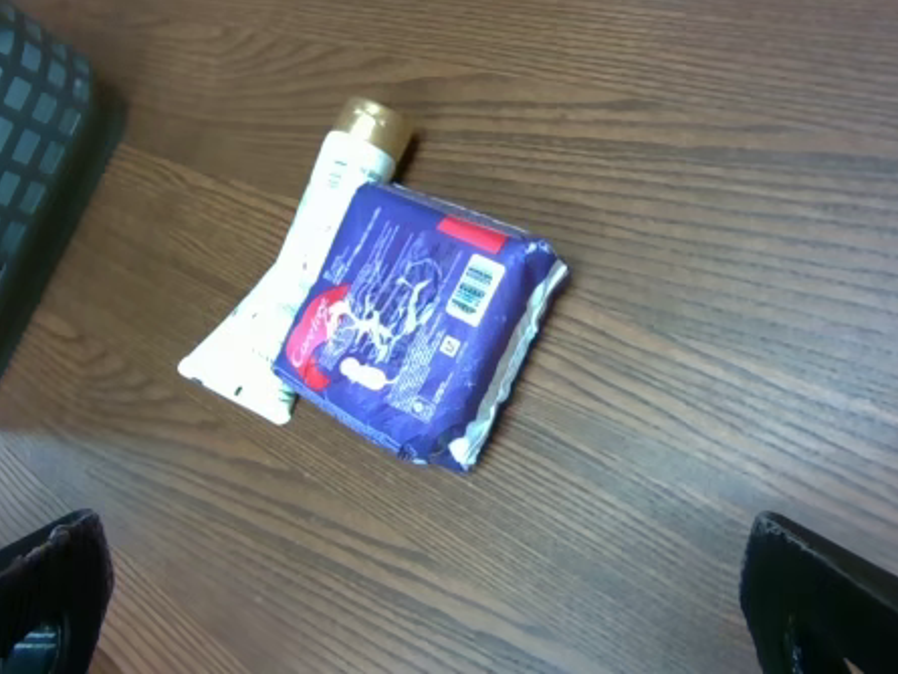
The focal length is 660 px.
Q: The white tube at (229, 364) left or right of gripper?
A: left
Q: Please determine whether the white barcode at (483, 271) is within 100 mm of the gripper's fingertips in straight-line distance. Write 1 for yes and 0 for no.
A: 0
Q: The white tube: which way does the purple packet have to move to get there, right or left?
A: left
